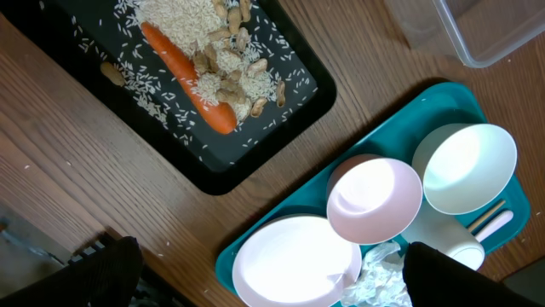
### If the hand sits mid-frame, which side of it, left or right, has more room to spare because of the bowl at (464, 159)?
left

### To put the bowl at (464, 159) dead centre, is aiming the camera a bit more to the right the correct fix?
yes

